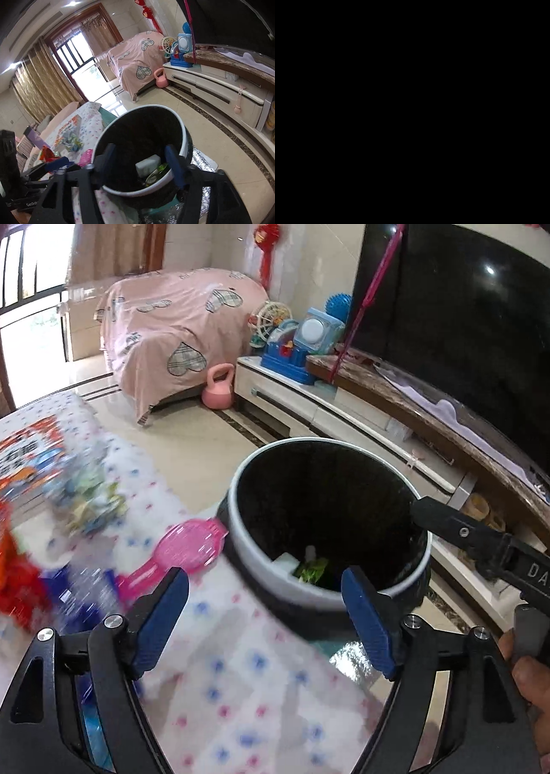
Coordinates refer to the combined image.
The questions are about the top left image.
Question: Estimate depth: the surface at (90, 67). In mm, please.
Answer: 3012

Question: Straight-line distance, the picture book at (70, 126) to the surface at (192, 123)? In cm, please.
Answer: 82.2

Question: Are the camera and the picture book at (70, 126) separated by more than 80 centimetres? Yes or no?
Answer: No

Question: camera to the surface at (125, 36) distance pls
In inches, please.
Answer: 67.4

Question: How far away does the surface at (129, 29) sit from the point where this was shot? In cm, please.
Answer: 163.1

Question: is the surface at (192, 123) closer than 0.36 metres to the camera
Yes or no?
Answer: No

